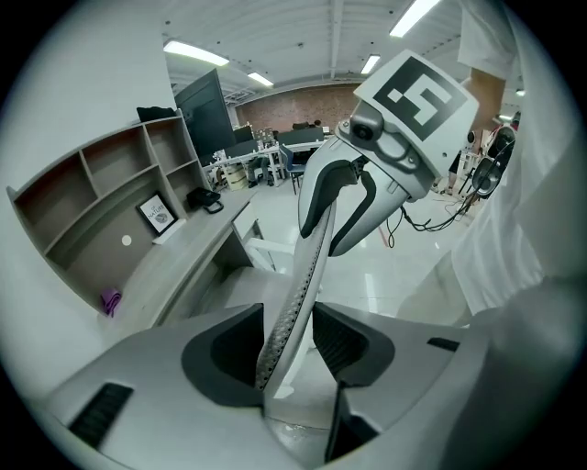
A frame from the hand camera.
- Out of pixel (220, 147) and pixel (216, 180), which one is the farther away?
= pixel (216, 180)
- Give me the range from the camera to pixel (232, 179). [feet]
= 9.8
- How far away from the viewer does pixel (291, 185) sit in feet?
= 8.9
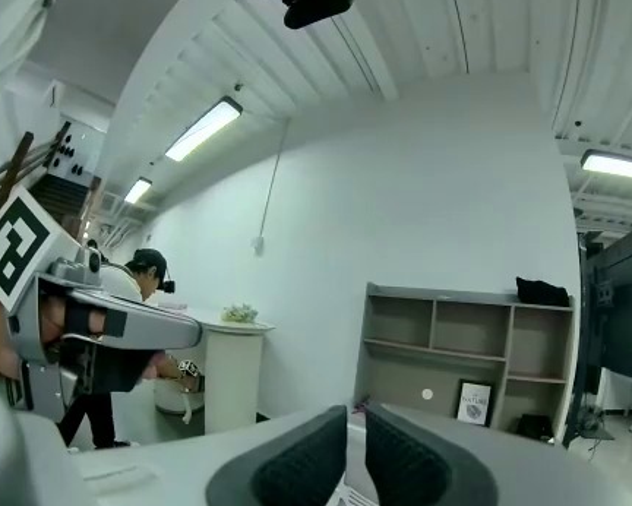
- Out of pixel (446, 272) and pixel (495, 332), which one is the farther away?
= pixel (446, 272)
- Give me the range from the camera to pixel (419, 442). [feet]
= 0.2
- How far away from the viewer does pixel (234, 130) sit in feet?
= 7.9
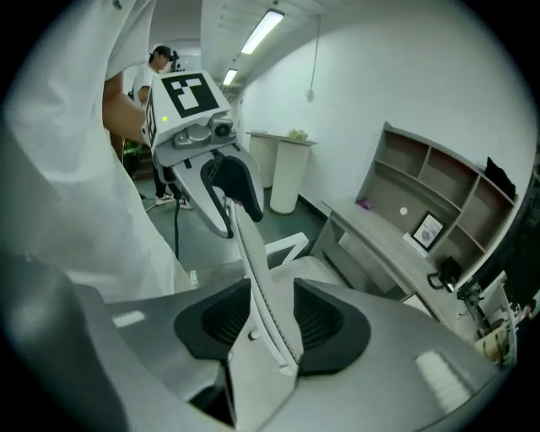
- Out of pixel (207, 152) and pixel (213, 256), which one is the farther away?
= pixel (213, 256)
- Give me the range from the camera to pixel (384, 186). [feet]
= 2.3
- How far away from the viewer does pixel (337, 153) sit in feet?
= 3.4
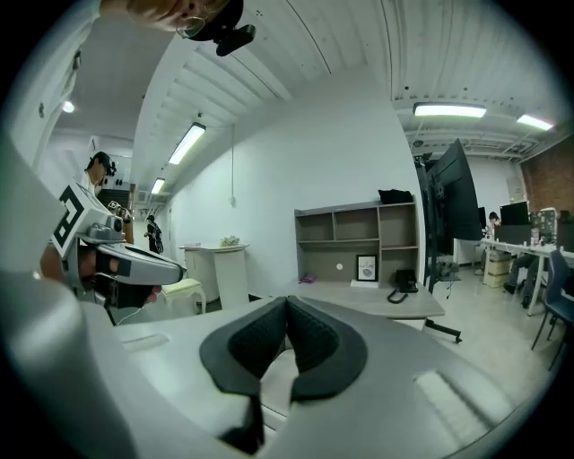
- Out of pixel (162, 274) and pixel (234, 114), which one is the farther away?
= pixel (234, 114)
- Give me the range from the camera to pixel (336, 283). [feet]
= 3.2
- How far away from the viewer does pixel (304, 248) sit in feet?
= 3.9
